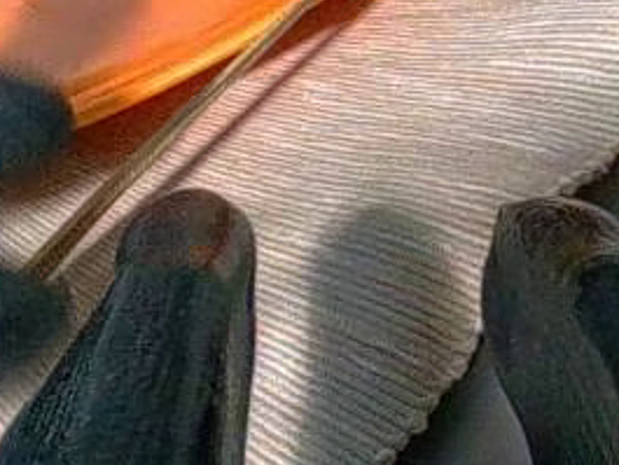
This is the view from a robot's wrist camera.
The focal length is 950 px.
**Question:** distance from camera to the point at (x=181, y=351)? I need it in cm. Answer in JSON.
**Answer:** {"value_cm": 7.2}

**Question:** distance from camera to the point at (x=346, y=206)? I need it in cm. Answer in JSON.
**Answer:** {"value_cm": 15.5}

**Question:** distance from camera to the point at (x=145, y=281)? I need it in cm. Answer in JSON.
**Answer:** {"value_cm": 8.2}

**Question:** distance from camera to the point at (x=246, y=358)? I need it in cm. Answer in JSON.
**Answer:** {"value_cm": 9.6}

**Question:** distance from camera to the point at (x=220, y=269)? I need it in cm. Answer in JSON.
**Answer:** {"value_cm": 8.9}

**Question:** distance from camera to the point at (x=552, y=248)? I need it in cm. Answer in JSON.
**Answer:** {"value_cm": 9.1}

